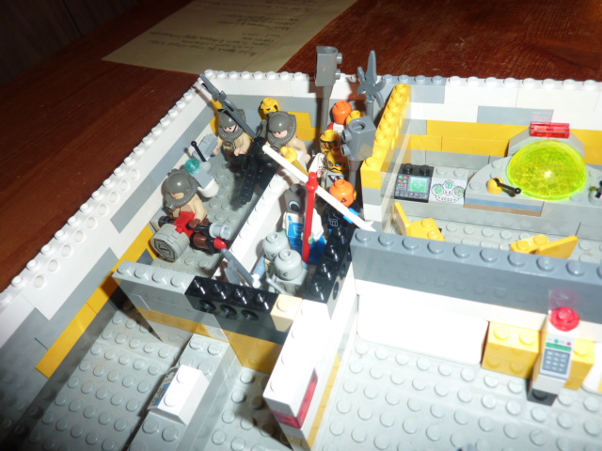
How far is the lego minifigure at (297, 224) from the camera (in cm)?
20.0
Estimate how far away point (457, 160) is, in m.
0.233
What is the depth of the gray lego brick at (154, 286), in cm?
15.9
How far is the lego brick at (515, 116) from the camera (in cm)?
20.4
